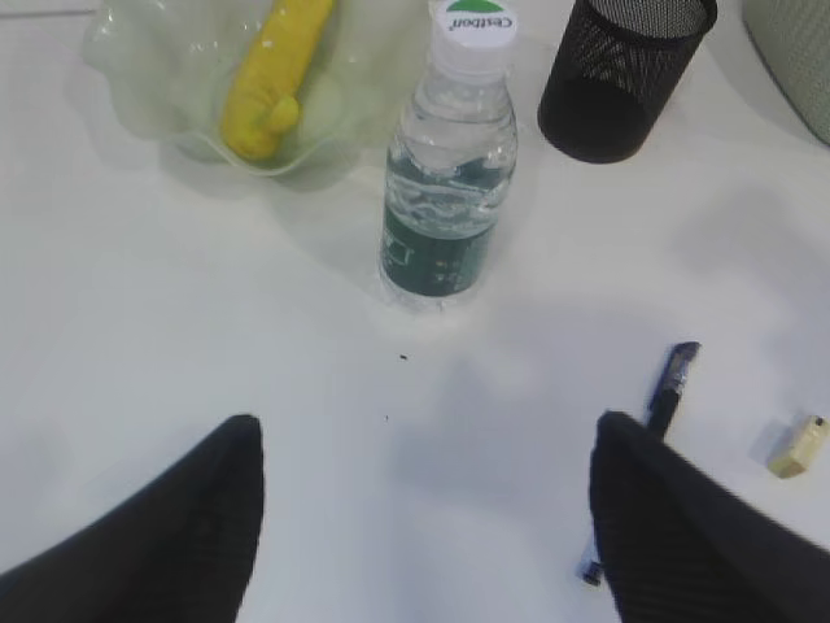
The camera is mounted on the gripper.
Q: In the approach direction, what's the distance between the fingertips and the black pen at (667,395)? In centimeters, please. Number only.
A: 20.8
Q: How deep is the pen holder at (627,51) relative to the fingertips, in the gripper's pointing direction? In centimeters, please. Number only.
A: 29.4
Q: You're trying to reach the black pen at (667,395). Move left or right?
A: right
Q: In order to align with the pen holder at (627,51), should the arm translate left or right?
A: right
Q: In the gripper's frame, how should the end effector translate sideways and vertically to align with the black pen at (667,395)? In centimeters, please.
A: right 13.5, down 10.8
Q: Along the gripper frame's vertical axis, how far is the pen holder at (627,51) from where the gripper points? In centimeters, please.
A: up 6.8
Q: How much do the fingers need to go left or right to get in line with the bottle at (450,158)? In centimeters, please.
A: right 1.1
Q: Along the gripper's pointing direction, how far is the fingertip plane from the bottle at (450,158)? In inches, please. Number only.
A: 6.6
